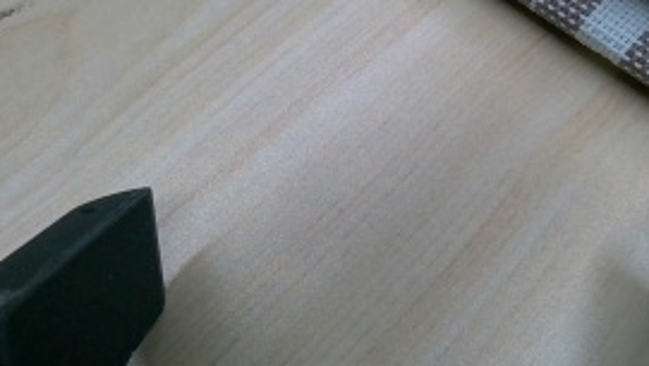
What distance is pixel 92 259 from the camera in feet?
0.225

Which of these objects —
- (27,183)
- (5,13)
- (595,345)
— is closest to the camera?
(595,345)

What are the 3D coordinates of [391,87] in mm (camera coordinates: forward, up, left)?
(119, 22, -16)

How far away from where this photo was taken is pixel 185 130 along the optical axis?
0.118 m

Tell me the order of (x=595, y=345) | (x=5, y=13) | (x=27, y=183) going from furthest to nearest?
(x=5, y=13) → (x=27, y=183) → (x=595, y=345)

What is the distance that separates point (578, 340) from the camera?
0.304 ft

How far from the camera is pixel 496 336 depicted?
0.094 meters

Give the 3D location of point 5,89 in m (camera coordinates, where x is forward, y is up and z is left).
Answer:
(0.125, 0.022, 0.073)

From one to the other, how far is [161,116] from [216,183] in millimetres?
22

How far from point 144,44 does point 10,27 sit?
0.115 ft

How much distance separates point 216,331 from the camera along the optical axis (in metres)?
0.099

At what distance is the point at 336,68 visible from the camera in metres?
0.122

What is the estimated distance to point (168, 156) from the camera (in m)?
0.115

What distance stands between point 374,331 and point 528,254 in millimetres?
34

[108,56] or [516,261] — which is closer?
[516,261]

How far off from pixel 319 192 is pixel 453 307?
35 millimetres

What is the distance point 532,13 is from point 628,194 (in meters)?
0.051

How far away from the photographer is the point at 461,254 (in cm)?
10.1

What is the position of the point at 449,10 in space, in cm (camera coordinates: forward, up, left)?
(12.7, 4.3, -3.1)

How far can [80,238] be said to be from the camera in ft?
0.223

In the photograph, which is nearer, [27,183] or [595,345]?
[595,345]

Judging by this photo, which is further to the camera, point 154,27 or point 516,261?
point 154,27

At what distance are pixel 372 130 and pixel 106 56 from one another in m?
0.067
